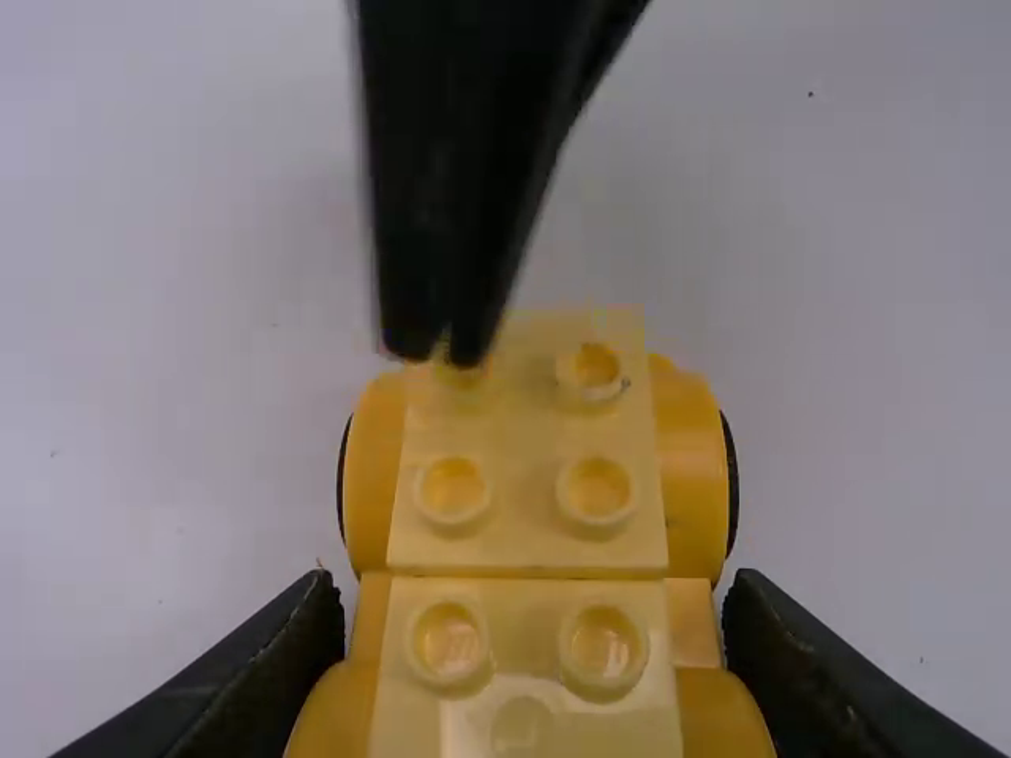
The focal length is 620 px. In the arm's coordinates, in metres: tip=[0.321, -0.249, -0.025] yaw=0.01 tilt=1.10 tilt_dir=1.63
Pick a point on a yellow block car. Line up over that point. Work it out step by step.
Yellow block car: pixel (529, 529)
Spot straight below the gripper: (522, 608)
Offset right in the image: about 0.004 m
Offset up in the image: about -0.001 m
Image right, in the arm's axes = (cos(yaw), sin(yaw)) = (cos(0.01), sin(0.01)) = (1.000, 0.010)
Image up, in the arm's axes = (-sin(yaw), cos(yaw)) = (-0.010, 1.000)
Move = offset right * image right + offset up * image up = 0.004 * (1.000, 0.010) + (-0.001) * (-0.010, 1.000) = (0.004, -0.001) m
Target = tip + move = (0.321, -0.249) + (0.004, -0.001) = (0.325, -0.250) m
Length of the move = sqrt(0.004^2 + (-0.001)^2) = 0.004 m
Already lined up (within 0.02 m)? 0.004 < 0.02, so yes
